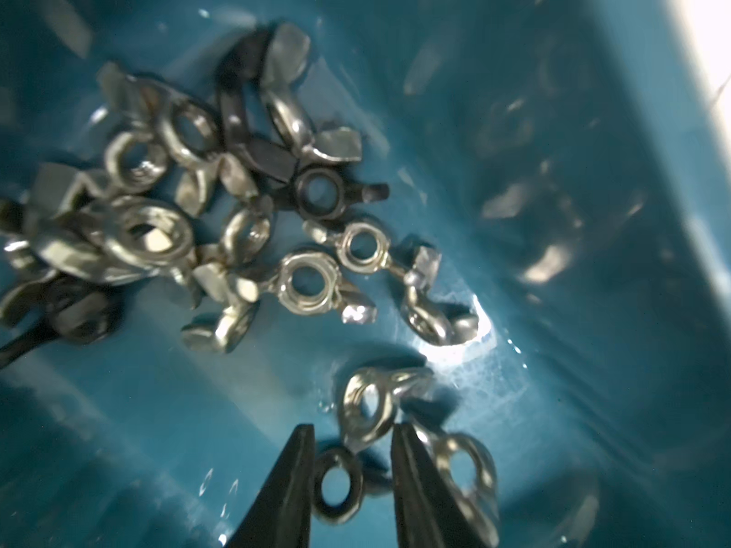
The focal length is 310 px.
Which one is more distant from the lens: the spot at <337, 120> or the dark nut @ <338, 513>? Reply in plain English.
The dark nut @ <338, 513>, it's more distant.
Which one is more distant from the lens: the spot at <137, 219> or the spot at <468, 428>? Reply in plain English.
The spot at <468, 428>, it's more distant.
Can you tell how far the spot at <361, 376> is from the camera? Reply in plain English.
Looks like 10.6 cm.
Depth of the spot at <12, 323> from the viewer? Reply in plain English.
Somewhere near 8.3 cm.
